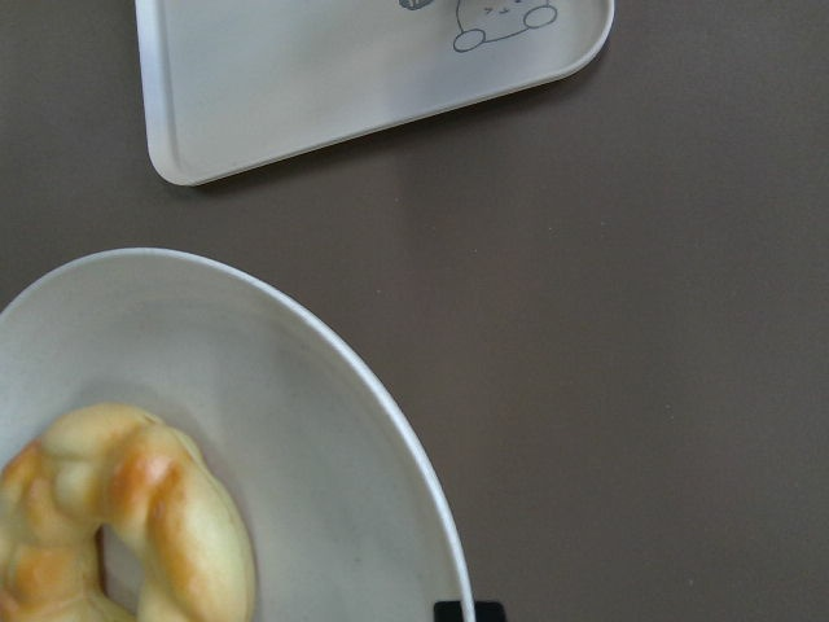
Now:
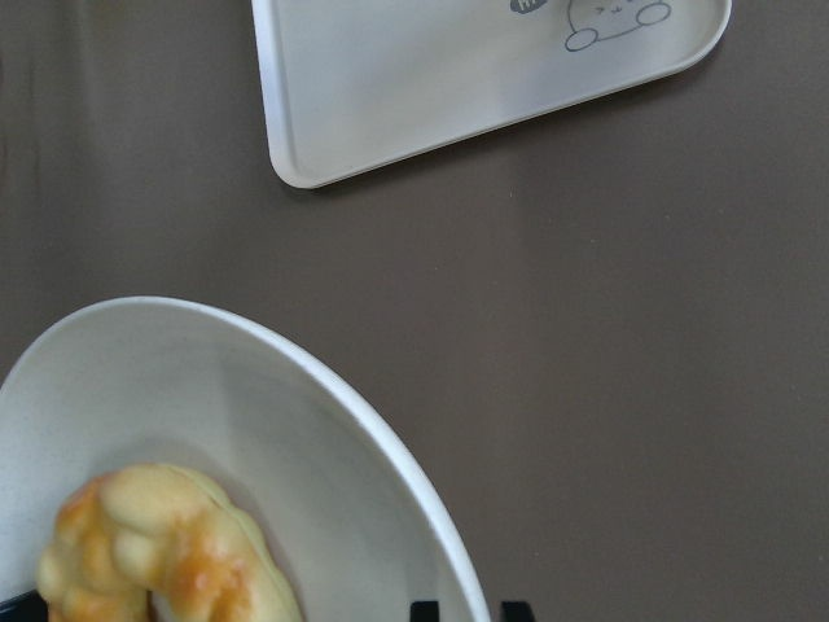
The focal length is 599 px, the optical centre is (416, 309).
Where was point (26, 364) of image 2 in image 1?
out of view
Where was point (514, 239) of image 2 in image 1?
[399, 246]
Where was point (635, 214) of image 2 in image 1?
[518, 223]
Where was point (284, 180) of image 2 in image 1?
[162, 176]
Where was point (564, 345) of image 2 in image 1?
[445, 358]
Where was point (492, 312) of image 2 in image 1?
[375, 323]
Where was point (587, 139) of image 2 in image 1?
[473, 144]
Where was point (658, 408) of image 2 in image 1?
[537, 426]
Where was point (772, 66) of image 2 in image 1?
[654, 75]
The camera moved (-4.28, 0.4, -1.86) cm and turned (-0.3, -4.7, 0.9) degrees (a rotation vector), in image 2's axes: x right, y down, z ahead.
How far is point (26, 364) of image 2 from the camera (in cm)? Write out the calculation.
Match in image 1: out of view, so can't triangulate
Depth by eye ≈ 20.8 cm
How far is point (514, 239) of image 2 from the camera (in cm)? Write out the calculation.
Match in image 1: (399, 246)
Lens distortion: small
Corrected for the turn = (399, 246) rotated by (0.3, 4.7, -0.9) degrees = (447, 243)
Disparity in x = 447 - 514 = -67 px
Pixels from centre = 447 - 416 = 31 px
Depth = (focal length × move right - pixels from centre × move ahead) / disparity = (599 × (-4.28) - 31 × (-1.86)) / (-67) = (-2563.72 - (-57.66)) / (-67) = -2506.06 / (-67) = 37.4 cm
